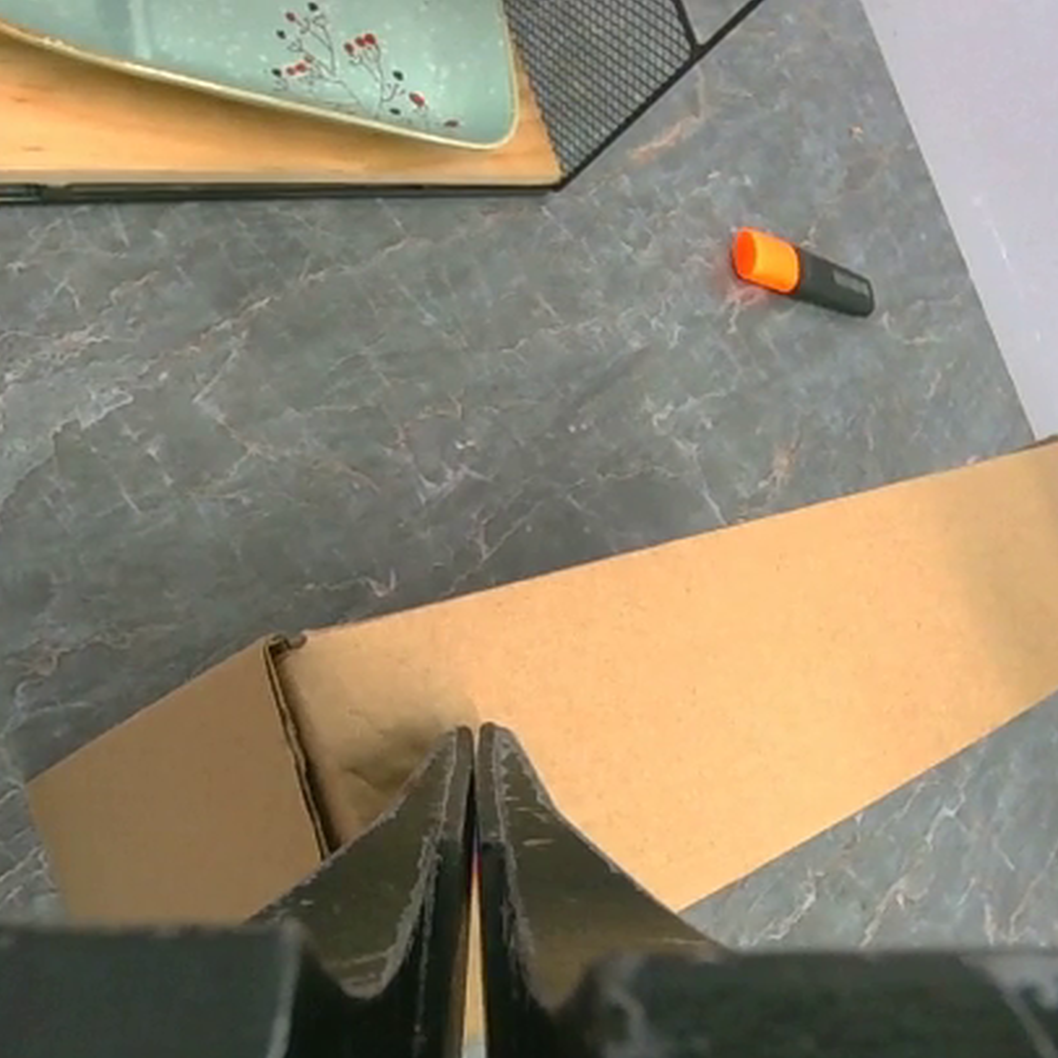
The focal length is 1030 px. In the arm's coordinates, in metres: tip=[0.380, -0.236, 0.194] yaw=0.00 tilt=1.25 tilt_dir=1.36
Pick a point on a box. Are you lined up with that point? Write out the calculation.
Box: pixel (712, 694)
Where the gripper would land, going straight down: (139, 855)
Offset right in the image ≈ 0.054 m
Offset up in the image ≈ 0.017 m
Image right, in the arm's axes = (cos(yaw), sin(yaw)) = (cos(0.00), sin(0.00)) = (1.000, 0.000)
Image up, in the arm's axes = (-sin(yaw), cos(yaw)) = (0.000, 1.000)
Move = offset right × image right + offset up × image up = 0.054 × (1.000, 0.000) + 0.017 × (0.000, 1.000) = (0.054, 0.017) m
New position = tip + move = (0.380, -0.236) + (0.054, 0.017) = (0.434, -0.219) m
Length of the move = √(0.054² + 0.017²) = 0.057 m
Lined up (within 0.02 m)? 0.057 ≥ 0.02, so no
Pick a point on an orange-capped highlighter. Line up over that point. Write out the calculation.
Orange-capped highlighter: pixel (764, 259)
Where the gripper would land, going straight down: (139, 855)
Offset right in the image ≈ 0.275 m
Offset up in the image ≈ 0.306 m
Image right, in the arm's axes = (cos(yaw), sin(yaw)) = (cos(0.00), sin(0.00)) = (1.000, 0.000)
Image up, in the arm's axes = (-sin(yaw), cos(yaw)) = (0.000, 1.000)
Move = offset right × image right + offset up × image up = 0.275 × (1.000, 0.000) + 0.306 × (0.000, 1.000) = (0.275, 0.306) m
New position = tip + move = (0.380, -0.236) + (0.275, 0.306) = (0.655, 0.070) m
Length of the move = √(0.275² + 0.306²) = 0.411 m
Already lined up (within 0.02 m)? 0.411 ≥ 0.02, so no
